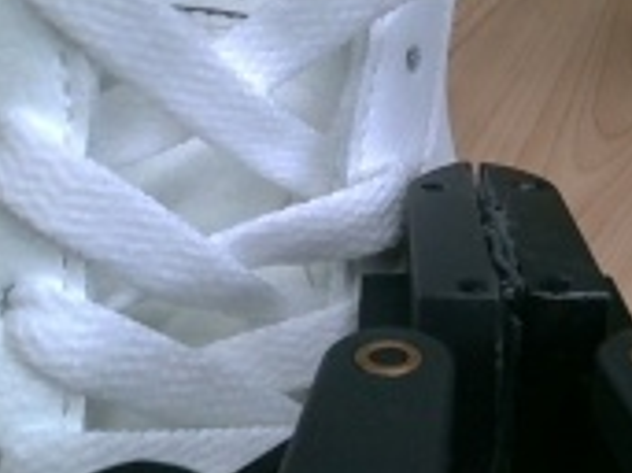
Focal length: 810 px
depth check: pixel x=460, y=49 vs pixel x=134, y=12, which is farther pixel x=460, y=49
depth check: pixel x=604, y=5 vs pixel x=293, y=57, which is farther pixel x=604, y=5
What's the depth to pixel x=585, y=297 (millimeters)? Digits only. 72
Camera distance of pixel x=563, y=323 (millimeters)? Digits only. 73
